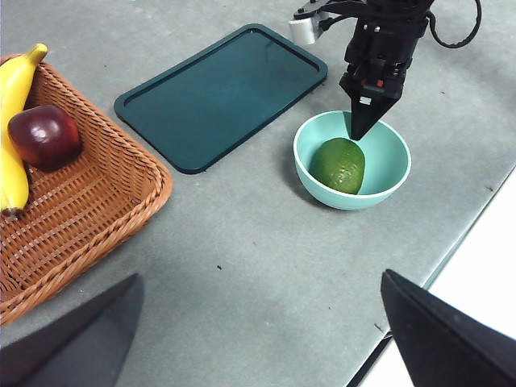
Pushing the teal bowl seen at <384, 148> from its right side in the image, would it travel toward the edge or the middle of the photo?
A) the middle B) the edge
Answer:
A
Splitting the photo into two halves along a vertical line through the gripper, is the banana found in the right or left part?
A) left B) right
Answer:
A
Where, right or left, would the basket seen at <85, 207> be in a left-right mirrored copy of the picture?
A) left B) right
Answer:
B
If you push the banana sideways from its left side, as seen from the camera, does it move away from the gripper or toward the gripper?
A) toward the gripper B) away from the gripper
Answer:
A
